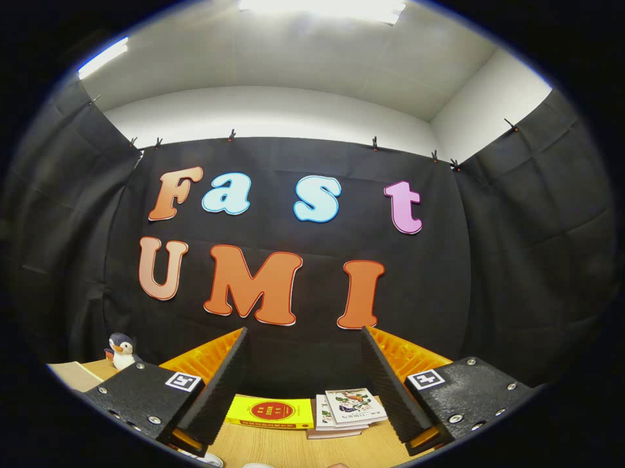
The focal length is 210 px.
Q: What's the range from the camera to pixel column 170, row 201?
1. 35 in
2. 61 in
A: 1
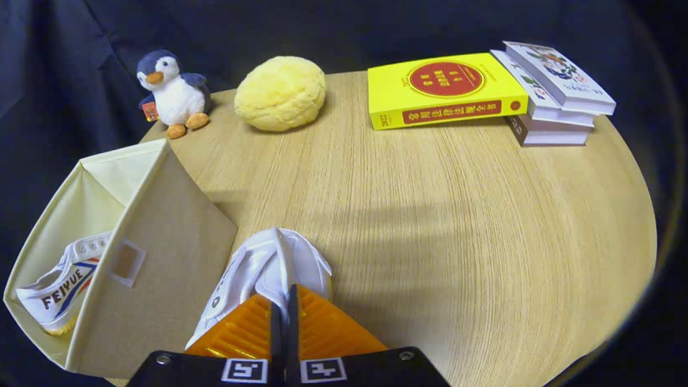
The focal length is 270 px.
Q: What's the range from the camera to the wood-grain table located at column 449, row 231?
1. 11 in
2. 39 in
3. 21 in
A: 1
